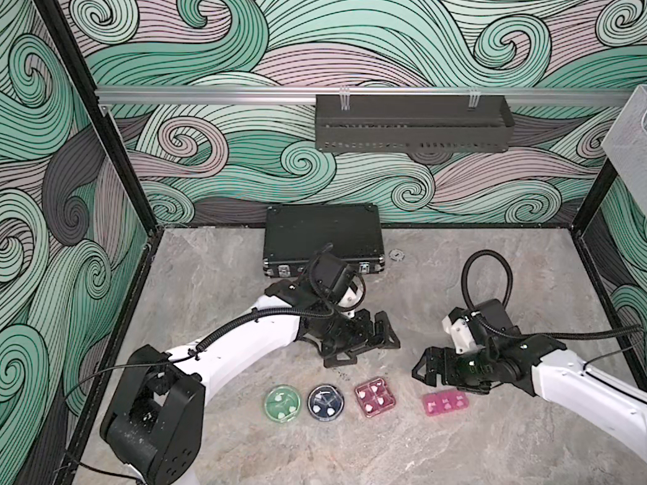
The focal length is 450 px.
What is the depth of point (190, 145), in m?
1.096
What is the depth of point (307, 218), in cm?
119.9
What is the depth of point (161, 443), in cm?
45.3
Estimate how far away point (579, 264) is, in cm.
116.2
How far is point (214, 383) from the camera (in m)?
0.499
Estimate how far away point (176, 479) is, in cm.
48.9
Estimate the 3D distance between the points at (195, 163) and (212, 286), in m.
0.314
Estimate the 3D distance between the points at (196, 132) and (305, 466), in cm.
77.6
